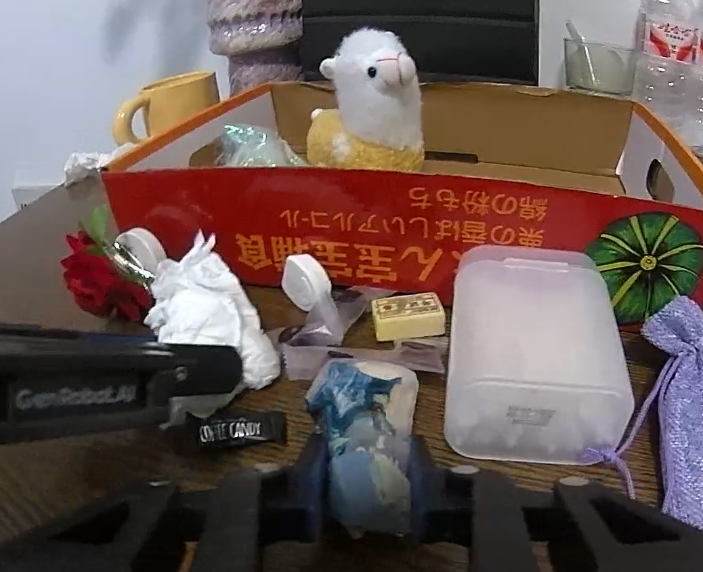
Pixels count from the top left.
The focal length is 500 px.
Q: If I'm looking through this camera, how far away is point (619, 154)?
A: approx. 0.373 m
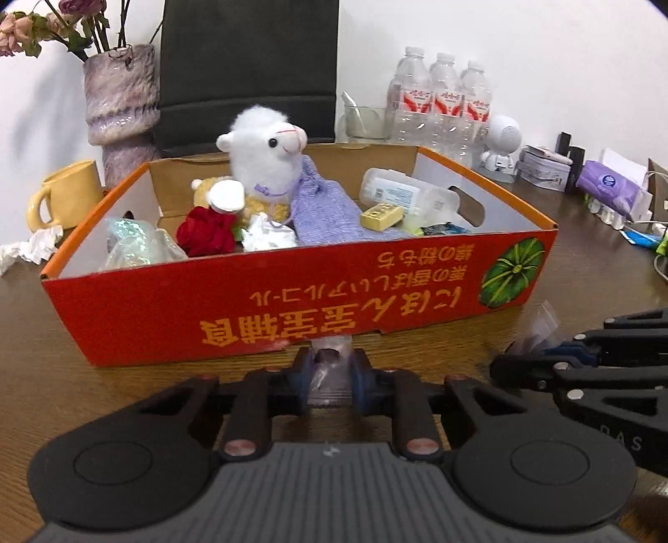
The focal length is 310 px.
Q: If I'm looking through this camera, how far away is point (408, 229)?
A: approx. 0.251 m
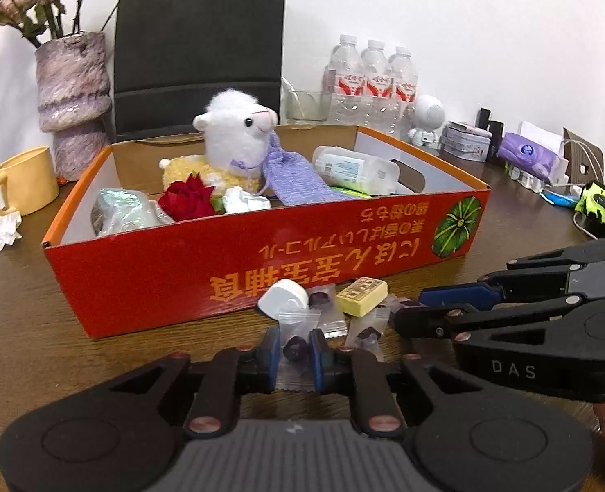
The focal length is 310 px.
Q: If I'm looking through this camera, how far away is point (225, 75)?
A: approx. 0.389 m
